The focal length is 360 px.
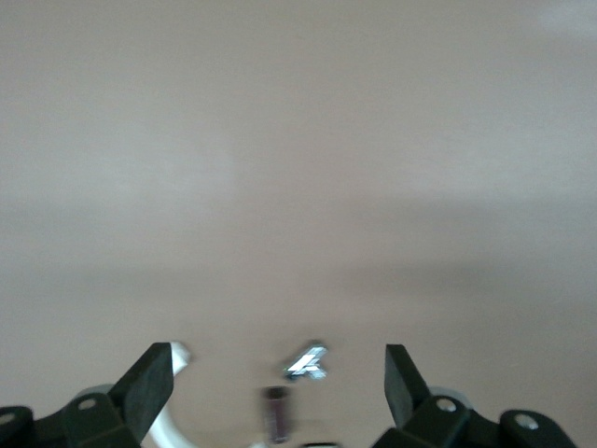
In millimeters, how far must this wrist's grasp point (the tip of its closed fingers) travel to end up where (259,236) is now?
290

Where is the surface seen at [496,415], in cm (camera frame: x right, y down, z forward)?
(25.5, 24.5, 46.8)

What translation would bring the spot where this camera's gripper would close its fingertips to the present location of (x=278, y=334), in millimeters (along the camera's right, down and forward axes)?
(-19, 73, 295)

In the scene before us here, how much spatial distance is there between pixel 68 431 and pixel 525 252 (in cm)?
48.9

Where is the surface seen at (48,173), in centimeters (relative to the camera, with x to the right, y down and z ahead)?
(-31.0, -6.7, 44.0)

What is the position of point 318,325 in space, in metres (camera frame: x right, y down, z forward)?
(0.022, 0.123, 0.458)

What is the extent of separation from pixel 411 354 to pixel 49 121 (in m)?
0.532

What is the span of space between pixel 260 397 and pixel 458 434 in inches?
16.57

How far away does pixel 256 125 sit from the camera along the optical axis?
0.432 meters

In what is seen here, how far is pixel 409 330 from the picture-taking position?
45.7 cm

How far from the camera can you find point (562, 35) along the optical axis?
41.8 centimetres

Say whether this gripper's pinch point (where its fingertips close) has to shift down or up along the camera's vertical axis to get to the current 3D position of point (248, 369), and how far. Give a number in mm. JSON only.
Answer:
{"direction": "down", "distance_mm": 120}

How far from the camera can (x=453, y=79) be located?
0.424 meters

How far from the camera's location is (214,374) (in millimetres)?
466

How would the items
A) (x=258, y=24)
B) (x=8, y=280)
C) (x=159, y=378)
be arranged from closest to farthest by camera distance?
1. (x=159, y=378)
2. (x=258, y=24)
3. (x=8, y=280)

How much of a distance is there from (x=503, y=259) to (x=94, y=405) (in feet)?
1.518

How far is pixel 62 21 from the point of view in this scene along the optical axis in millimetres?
420

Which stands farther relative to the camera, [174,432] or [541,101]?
[174,432]

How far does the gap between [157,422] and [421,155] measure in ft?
1.548

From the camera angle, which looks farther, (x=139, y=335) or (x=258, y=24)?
(x=139, y=335)

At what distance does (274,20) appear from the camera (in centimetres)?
41.9

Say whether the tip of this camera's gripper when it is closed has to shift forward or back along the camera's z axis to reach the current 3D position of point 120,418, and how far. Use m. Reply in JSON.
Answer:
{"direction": "back", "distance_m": 0.062}

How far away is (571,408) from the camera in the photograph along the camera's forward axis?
18.37 inches

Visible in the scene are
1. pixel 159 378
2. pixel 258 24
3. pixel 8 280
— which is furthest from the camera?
pixel 8 280

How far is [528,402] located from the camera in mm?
466

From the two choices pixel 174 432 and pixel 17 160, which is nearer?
pixel 17 160

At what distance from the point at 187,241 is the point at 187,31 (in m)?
0.249
